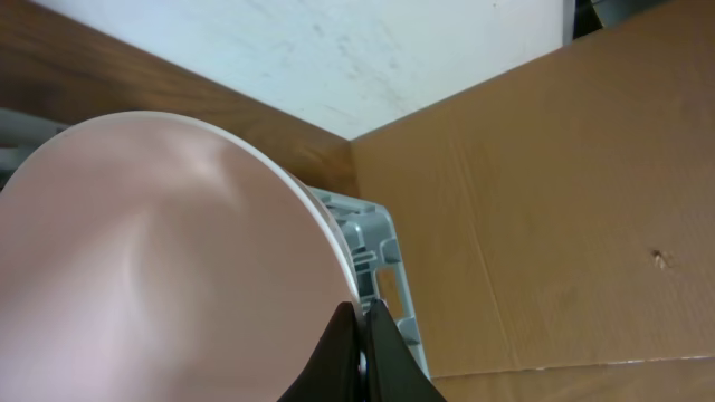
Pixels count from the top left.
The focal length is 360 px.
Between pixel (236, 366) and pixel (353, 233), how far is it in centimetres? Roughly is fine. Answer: I get 32 cm.
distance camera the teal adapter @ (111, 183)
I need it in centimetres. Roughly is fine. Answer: I can't find the teal adapter in this picture.
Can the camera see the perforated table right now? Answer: no
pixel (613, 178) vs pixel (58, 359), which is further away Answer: That's pixel (613, 178).
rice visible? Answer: no
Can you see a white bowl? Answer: yes
